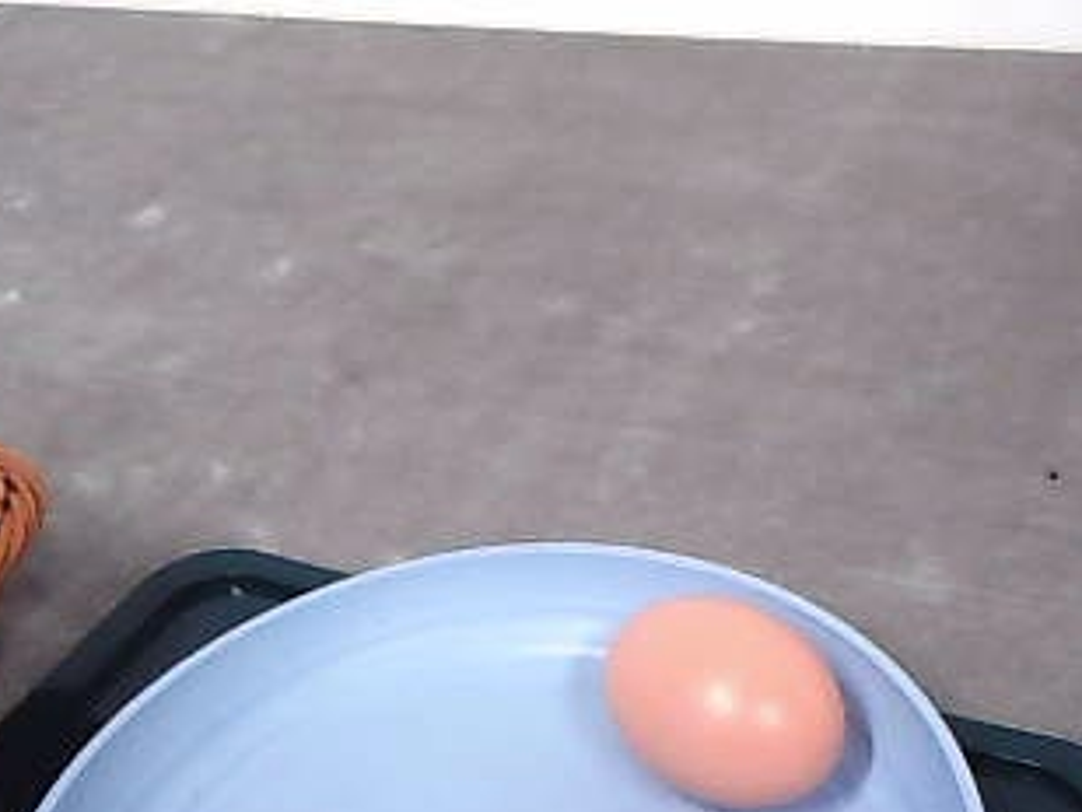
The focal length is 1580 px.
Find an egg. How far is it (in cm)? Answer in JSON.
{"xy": [723, 694], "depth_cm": 33.0}
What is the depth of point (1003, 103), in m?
0.63
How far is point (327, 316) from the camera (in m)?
0.55
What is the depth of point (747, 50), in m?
0.69
